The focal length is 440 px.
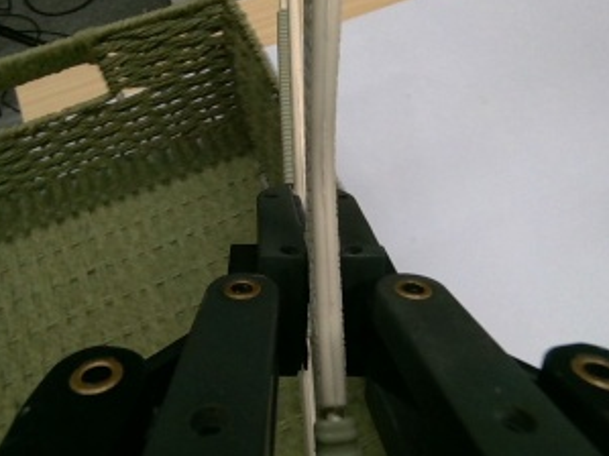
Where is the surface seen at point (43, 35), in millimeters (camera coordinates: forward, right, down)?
(1302, -807, -596)

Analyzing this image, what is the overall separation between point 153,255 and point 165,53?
0.451 feet

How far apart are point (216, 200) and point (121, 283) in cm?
9.1

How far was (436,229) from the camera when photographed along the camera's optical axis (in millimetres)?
336

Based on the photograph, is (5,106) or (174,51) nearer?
(174,51)

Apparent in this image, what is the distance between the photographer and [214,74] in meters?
0.312

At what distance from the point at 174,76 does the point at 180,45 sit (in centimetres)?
2.5

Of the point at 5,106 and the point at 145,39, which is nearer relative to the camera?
the point at 145,39

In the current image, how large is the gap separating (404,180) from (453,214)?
0.149 feet

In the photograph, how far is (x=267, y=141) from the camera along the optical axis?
0.959ft

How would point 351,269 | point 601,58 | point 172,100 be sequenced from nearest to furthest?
1. point 351,269
2. point 172,100
3. point 601,58

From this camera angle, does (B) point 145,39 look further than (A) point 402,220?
No

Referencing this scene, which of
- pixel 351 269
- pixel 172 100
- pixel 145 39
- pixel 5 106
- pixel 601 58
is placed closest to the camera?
pixel 351 269

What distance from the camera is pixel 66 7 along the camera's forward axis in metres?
1.360

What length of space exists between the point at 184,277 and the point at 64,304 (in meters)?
0.083

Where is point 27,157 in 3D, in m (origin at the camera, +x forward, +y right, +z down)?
(0.300, -0.197, -0.050)

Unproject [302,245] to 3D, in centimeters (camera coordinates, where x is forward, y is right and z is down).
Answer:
(9.2, -0.1, 0.4)

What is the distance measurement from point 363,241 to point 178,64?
0.248 metres

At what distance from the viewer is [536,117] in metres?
0.389

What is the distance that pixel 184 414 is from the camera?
0.051m

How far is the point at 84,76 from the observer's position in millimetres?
379

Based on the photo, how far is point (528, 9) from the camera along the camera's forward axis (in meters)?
0.451

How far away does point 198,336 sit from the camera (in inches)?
2.55
